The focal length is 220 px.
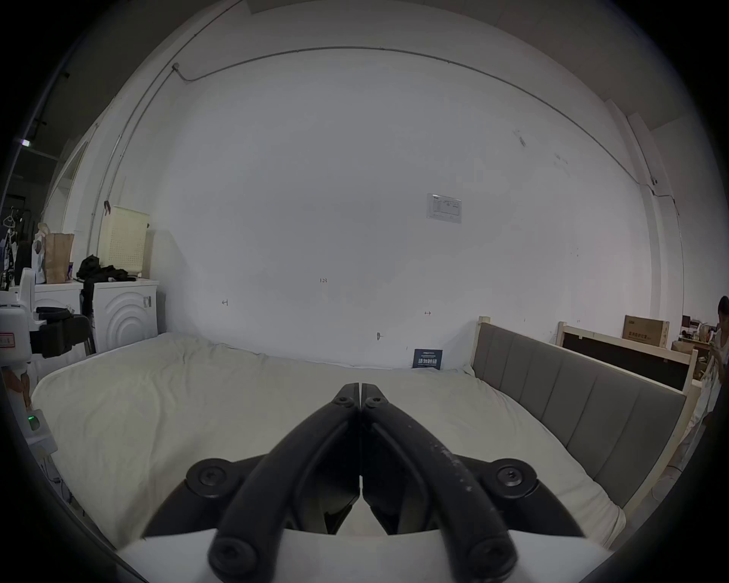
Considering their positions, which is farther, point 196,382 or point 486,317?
point 486,317

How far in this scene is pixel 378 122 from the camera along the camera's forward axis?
1154 mm

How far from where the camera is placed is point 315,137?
115.4 centimetres

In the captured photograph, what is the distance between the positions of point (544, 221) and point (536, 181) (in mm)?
329

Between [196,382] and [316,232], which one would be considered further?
[316,232]

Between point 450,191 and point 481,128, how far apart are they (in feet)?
2.291

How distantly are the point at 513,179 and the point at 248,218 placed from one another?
72.61 inches

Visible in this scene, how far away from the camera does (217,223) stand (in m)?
1.172

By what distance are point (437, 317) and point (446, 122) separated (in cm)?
137.3

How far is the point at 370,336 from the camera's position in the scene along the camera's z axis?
1210 mm

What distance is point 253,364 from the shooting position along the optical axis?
950 millimetres

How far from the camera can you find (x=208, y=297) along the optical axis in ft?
3.898

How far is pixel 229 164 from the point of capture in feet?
3.779

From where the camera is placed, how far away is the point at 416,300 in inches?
47.59

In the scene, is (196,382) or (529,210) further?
(529,210)

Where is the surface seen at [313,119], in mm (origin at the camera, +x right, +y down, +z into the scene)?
(-353, -1188, 1144)

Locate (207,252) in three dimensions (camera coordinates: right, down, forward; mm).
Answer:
(-1053, -263, 1178)

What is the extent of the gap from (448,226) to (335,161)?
80.0 cm

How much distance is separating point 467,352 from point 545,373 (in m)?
0.673

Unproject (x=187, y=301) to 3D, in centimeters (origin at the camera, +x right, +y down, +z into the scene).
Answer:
(-125.2, 6.5, 118.7)

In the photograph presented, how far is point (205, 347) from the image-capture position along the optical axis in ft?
3.249
